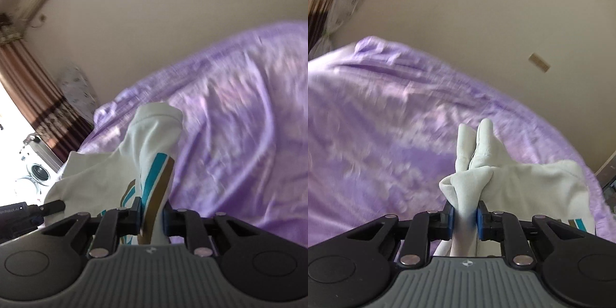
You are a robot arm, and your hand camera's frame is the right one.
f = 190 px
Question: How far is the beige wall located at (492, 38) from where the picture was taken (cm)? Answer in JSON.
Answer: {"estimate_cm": 160}

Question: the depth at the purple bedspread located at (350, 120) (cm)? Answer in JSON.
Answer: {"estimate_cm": 35}

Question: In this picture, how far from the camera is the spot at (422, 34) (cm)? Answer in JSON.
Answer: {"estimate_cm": 152}

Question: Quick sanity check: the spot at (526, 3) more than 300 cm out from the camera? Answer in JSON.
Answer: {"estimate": false}

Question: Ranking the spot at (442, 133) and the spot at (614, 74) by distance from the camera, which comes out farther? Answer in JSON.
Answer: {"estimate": "spot at (614, 74)"}

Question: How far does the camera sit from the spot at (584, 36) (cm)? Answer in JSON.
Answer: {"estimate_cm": 150}

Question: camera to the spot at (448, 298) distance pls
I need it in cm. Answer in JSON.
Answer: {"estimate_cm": 4}

